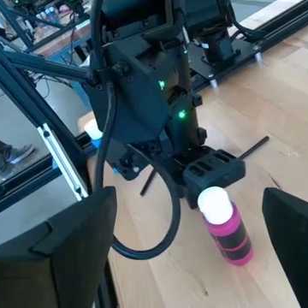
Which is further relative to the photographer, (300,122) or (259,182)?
(300,122)

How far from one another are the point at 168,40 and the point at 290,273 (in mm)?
198

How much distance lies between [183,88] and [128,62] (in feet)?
0.202

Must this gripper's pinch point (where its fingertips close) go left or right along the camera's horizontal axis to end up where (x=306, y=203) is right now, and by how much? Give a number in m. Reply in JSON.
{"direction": "right", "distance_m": 0.033}

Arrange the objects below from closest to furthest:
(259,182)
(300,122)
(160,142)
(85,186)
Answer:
(160,142) < (259,182) < (300,122) < (85,186)

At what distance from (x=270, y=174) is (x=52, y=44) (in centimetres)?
152.9

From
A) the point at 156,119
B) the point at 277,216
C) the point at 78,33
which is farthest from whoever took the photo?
the point at 78,33

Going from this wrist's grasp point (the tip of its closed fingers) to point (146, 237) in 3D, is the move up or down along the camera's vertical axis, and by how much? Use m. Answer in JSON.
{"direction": "down", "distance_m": 0.092}

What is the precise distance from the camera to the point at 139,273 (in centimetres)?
33.5

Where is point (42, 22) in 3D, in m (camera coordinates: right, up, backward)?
(-0.667, 0.788, -1.682)

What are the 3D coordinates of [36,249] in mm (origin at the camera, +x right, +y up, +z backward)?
(-26, -21, -62)

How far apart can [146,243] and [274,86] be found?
0.338m

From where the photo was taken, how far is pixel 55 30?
5.475ft

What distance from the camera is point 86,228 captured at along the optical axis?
79 millimetres

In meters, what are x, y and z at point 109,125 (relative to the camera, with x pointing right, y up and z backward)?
(-0.035, 0.023, -0.225)

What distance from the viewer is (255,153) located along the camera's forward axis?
0.386 meters

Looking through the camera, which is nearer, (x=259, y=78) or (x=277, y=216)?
(x=277, y=216)

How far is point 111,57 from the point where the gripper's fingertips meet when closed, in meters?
0.145

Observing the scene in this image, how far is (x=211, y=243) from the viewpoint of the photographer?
0.321 metres

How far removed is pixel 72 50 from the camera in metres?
1.556

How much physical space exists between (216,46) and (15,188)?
487mm

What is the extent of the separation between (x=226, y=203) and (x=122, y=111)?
0.117m

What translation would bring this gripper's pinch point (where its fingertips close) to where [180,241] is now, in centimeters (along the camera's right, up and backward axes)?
(1.7, -9.0, -23.3)

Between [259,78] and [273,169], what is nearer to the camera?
[273,169]

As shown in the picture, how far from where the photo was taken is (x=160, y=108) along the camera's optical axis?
211mm

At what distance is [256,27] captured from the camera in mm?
608

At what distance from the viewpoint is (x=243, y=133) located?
424mm
